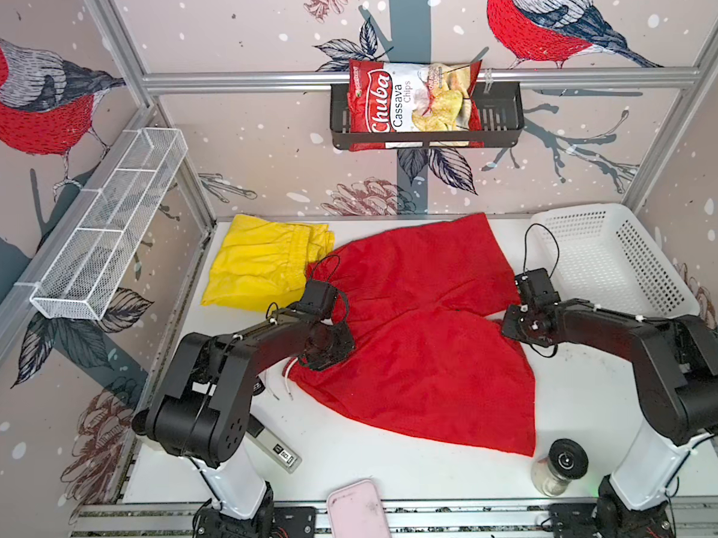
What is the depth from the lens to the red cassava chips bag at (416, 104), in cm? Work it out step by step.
Opposite edges: (415, 60), (417, 147)
True size ≈ 17.0 cm
Size in the image = √((417 - 415)² + (147 - 60)²) = 87 px
Focal length ≈ 440 px
Distance = focal length × true size / size in the image = 440 × 17.0 / 87 = 86.0 cm
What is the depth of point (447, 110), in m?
0.911
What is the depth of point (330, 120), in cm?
92.1
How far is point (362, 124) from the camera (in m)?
0.922
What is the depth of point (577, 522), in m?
0.747
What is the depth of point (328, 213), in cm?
128.1
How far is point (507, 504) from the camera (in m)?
0.774
